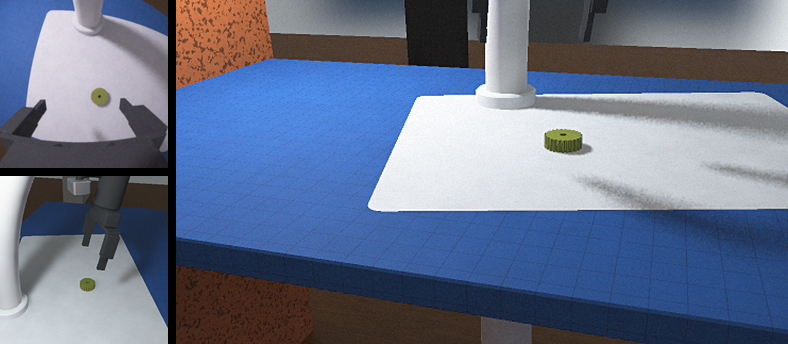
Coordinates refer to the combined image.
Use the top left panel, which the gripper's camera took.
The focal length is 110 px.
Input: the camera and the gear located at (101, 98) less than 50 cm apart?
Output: yep
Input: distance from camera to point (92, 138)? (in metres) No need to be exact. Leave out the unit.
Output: 0.28
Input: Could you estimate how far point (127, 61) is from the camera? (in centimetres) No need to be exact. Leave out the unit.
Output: 27
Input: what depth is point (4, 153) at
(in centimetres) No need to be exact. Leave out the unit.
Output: 101
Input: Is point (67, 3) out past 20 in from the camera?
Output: nope
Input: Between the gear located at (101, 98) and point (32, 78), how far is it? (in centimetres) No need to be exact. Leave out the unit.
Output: 20
